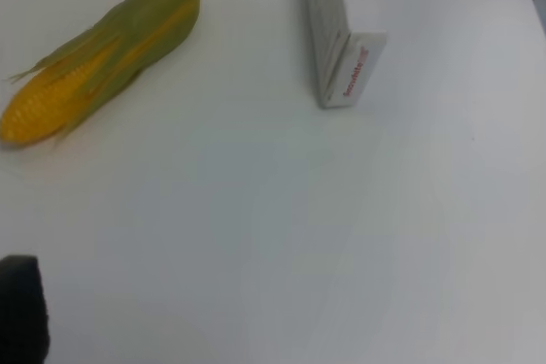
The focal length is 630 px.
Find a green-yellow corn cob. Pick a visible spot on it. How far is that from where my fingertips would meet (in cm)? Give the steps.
Where the fingertips would meet: at (306, 301), depth ≈ 12.0 cm
Green-yellow corn cob: at (101, 51), depth ≈ 44.4 cm
Forward = object depth − fingertip depth = 44.4 − 12.0 = 32.4 cm
Right of the fingertips ≈ -13.8 cm
Down from the fingertips ≈ -9.6 cm
Total distance = √(forward² + right² + down²) = √(32.4² + (-13.8)² + (-9.6)²) = 36.5 cm
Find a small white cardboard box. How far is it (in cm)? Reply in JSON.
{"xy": [341, 30], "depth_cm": 43.8}
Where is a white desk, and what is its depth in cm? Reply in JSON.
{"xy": [270, 237], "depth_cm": 41.5}
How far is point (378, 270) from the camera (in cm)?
40.6
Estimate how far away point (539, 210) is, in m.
0.440
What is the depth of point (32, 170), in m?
0.434
